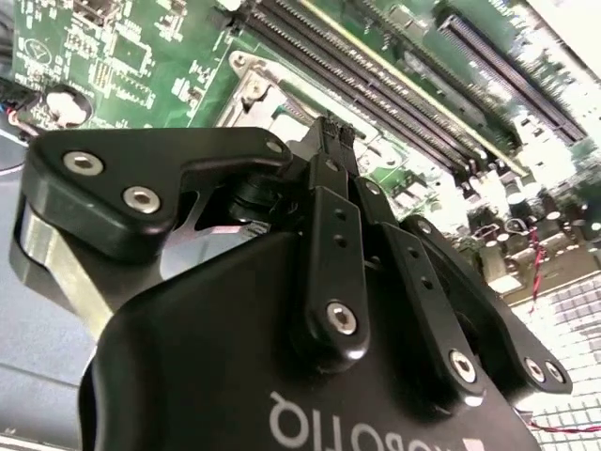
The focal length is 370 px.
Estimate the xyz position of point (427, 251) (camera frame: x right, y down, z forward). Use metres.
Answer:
(0.041, 0.009, 0.119)

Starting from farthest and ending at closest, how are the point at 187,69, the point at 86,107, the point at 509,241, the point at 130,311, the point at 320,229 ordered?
1. the point at 509,241
2. the point at 86,107
3. the point at 187,69
4. the point at 320,229
5. the point at 130,311

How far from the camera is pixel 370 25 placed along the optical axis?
0.498 feet

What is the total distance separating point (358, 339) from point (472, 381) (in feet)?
0.087

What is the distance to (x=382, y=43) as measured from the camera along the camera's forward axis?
0.156 m

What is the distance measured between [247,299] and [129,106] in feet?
0.556

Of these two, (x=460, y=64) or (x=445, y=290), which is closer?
(x=445, y=290)

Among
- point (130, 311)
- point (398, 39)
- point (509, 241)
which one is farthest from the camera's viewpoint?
point (509, 241)

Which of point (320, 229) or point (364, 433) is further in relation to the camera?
point (320, 229)

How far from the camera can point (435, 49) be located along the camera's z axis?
15.6cm

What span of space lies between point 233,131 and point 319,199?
3.6 centimetres

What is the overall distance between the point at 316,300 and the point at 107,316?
39 millimetres

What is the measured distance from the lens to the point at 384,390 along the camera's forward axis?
0.071 meters

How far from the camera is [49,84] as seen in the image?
19.5 centimetres

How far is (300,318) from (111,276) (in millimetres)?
38

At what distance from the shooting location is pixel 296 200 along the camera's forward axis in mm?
115

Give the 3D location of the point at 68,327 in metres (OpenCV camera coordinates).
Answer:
(-0.116, 0.052, 0.186)

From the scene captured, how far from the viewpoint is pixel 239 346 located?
0.209ft

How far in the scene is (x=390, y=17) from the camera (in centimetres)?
15.0

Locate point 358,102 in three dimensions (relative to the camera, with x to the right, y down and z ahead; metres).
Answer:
(0.029, -0.058, 0.179)

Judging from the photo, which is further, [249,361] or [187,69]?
[187,69]

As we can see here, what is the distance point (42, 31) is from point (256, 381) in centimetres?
19.9

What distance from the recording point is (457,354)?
0.253ft
